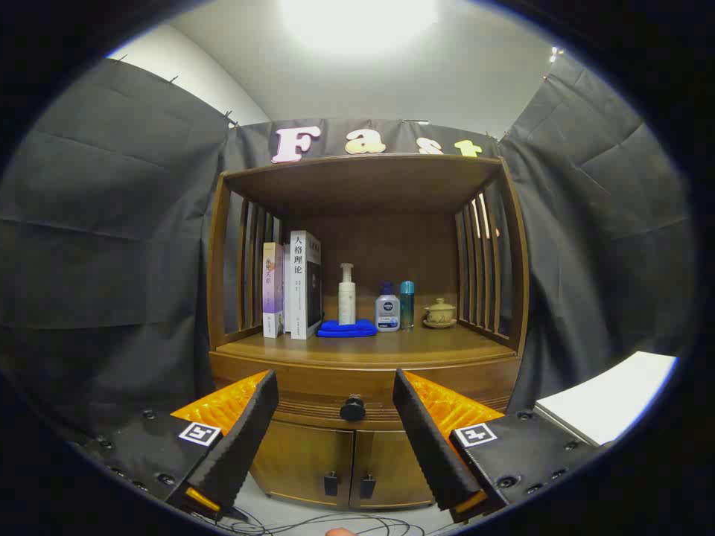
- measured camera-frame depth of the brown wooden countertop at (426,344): 43.8cm
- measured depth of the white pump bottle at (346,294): 59.1cm
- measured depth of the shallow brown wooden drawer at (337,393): 32.4cm
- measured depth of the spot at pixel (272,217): 64.9cm
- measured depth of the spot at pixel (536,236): 101.8cm
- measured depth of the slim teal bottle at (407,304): 58.2cm
